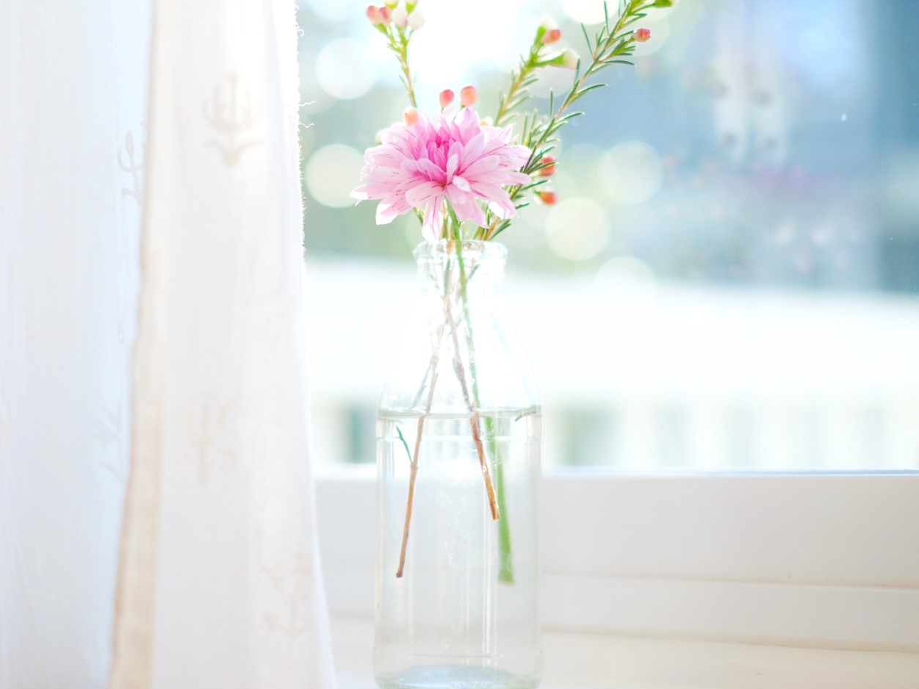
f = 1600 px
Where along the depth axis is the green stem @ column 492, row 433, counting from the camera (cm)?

65.7 centimetres.

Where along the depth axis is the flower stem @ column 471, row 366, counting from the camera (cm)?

66.0 centimetres.

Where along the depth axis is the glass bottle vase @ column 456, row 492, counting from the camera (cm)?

65.7 centimetres.

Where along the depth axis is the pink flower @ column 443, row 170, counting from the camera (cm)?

63.4 centimetres.

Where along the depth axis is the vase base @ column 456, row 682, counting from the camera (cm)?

63.8 centimetres.

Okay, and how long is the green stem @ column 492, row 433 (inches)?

6.0 inches.

